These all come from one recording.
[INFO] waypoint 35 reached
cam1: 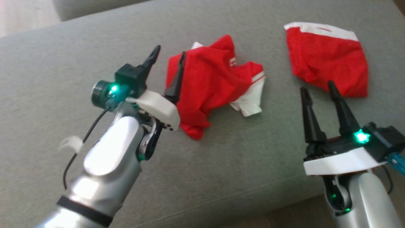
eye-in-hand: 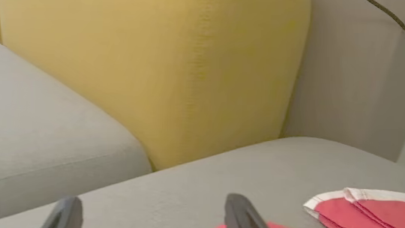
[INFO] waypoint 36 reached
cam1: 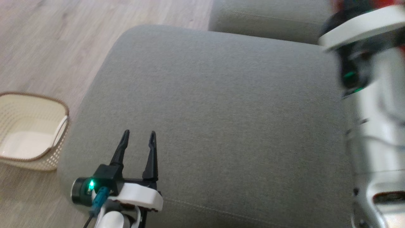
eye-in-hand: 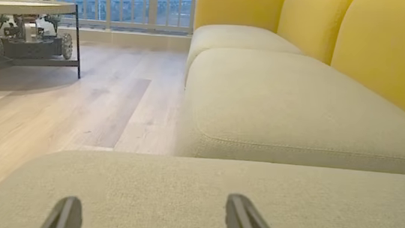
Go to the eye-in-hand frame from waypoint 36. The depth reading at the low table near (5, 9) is 70.0 in.
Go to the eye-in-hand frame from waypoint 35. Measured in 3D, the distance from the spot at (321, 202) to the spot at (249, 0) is 13.0 in.
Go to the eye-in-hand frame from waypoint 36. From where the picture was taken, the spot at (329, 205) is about 16.8 in away.
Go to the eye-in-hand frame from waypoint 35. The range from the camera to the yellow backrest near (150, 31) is 24.4 in.
